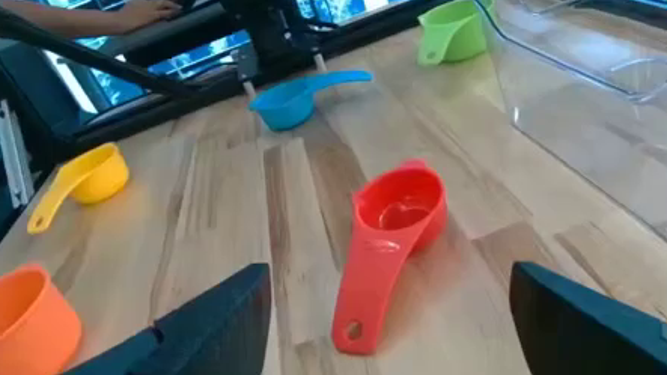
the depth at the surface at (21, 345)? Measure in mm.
Measured from the camera, the surface at (21, 345) is 299 millimeters away.
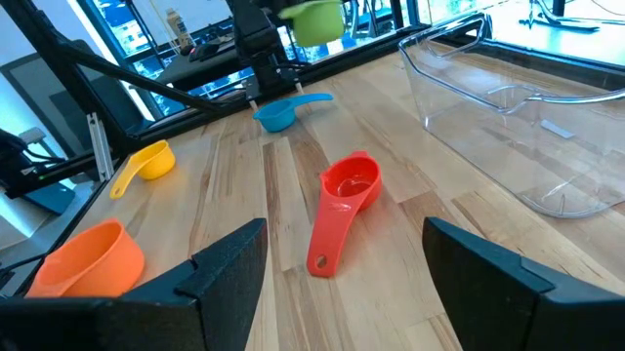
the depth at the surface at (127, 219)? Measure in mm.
Measured from the camera, the surface at (127, 219) is 460 millimeters away.
